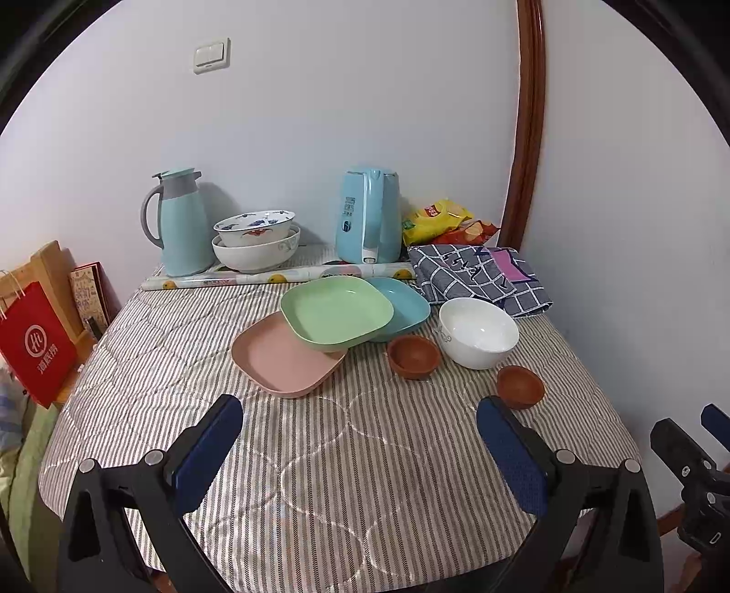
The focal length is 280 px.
The white bowl at <478, 332> is how far from the pink plate at <285, 361>? 29.0 cm
which one is more distant the white bowl at <478, 332> or the blue plate at <402, 307> The blue plate
Compute the depth of the green plate at <336, 314> in camera coordinates. 41.2 cm
What's the as-the-crow-flies distance from the blue plate at <402, 307> to the green plate at <336, 314>? 12.4 cm
Determine whether pixel <158, 318> is positioned farther from the camera than the pink plate at <285, 361>. Yes
Checking: how far is pixel <436, 436> from my camera right now? 29.1 cm
whats closer to the camera pixel <558, 273> or pixel <292, 354> Pixel <292, 354>
